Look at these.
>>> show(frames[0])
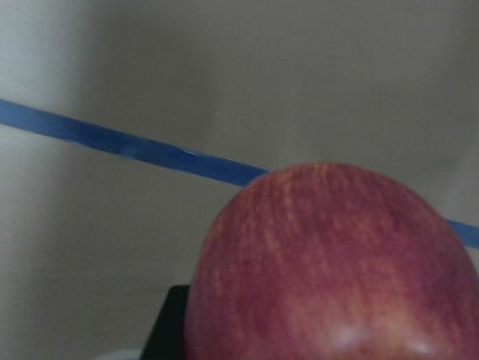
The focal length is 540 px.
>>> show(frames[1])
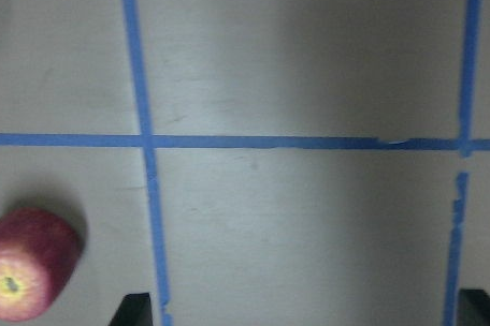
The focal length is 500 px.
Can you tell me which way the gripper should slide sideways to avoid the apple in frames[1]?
right
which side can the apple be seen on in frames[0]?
right
